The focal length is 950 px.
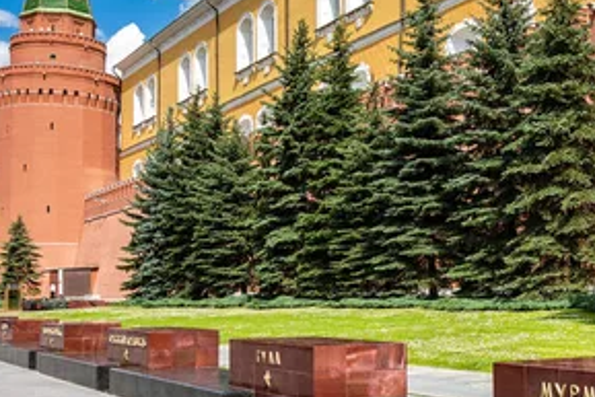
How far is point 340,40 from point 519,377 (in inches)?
907

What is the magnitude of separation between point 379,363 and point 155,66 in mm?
52575

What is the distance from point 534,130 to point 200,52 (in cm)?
3570

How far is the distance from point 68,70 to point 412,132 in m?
39.4

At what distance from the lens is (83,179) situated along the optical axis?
57814mm

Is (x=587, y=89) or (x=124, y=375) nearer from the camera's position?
(x=124, y=375)

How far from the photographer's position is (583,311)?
52.4ft

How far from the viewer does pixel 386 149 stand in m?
23.6

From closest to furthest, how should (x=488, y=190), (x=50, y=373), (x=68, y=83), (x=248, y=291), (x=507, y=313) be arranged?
1. (x=50, y=373)
2. (x=507, y=313)
3. (x=488, y=190)
4. (x=248, y=291)
5. (x=68, y=83)

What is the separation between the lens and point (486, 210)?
19.6 m

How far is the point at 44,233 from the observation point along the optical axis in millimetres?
56188

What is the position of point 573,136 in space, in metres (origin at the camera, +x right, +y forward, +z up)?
(5.45, 18.45, 1.22)

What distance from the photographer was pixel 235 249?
1272 inches

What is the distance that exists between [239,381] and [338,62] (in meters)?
20.3

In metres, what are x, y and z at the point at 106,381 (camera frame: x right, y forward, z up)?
(-2.26, 11.35, -2.17)

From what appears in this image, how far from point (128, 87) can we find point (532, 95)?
154ft

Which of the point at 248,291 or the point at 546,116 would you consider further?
the point at 248,291

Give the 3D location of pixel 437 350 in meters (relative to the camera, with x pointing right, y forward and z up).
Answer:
(1.85, 12.44, -2.01)

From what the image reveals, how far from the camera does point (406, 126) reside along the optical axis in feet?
74.7

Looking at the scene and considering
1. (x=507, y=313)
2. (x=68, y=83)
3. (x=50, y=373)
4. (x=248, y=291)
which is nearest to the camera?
(x=50, y=373)

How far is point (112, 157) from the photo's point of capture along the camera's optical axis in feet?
198

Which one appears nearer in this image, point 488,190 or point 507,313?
point 507,313

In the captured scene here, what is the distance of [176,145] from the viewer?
1489 inches
